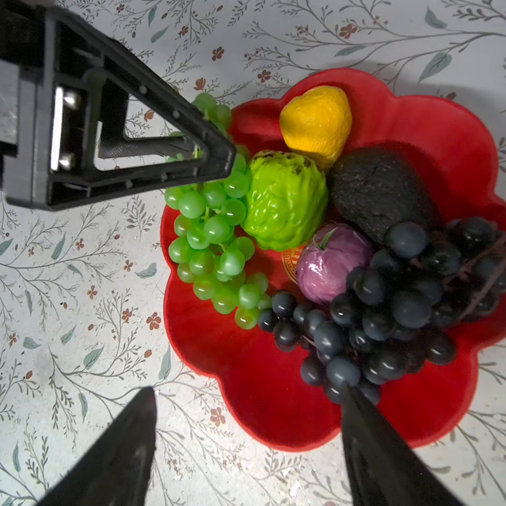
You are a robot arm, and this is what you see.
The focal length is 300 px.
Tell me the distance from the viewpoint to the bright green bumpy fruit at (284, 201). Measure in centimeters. 20.5
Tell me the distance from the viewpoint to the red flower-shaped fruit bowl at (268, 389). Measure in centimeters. 22.1
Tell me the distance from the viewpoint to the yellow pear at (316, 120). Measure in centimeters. 21.0
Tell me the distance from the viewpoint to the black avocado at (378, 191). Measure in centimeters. 19.9
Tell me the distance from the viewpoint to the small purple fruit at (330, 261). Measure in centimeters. 19.8
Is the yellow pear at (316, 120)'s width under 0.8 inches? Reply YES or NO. NO
